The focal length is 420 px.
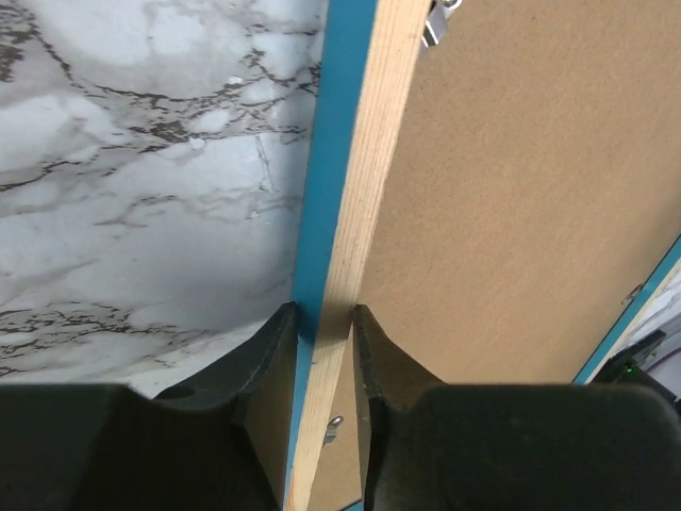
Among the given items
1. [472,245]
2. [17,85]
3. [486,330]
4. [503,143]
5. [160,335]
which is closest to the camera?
[17,85]

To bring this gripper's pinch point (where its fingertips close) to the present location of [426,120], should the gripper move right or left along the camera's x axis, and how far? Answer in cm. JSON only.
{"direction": "right", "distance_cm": 3.2}

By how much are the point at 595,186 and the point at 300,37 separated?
0.179 m

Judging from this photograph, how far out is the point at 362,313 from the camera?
132mm

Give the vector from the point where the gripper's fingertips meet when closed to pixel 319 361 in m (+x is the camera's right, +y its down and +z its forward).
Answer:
(-0.002, 0.019, 0.006)

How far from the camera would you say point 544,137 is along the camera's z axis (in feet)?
0.543

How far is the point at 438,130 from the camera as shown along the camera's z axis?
0.135m

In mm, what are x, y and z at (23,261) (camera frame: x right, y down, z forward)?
(-76, 0, 98)

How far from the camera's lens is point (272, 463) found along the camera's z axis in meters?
0.092

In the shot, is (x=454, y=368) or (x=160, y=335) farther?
(x=454, y=368)

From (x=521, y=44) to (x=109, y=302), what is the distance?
14.7 centimetres

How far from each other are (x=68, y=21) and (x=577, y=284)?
0.963ft

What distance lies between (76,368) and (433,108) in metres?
0.133

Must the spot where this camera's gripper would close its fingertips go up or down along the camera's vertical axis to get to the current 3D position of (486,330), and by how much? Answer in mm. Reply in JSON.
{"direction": "down", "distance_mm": 22}

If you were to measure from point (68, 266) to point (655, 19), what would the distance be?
21.6cm

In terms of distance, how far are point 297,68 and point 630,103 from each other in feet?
0.527

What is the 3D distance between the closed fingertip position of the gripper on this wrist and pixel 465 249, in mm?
72

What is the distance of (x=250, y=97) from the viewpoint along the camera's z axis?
0.103 m

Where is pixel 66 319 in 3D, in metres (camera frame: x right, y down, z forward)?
(-0.075, 0.016, 0.112)

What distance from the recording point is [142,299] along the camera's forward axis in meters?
0.120

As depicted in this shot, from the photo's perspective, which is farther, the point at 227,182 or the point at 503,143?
the point at 503,143

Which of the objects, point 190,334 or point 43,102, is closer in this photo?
point 43,102

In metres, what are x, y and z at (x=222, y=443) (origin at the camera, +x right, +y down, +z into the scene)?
(-0.016, 0.025, 0.056)

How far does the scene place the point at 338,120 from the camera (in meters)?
0.107

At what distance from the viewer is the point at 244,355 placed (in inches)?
3.80

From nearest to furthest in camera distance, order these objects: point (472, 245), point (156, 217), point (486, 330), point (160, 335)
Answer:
point (156, 217) → point (160, 335) → point (472, 245) → point (486, 330)

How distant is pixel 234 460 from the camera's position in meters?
0.062
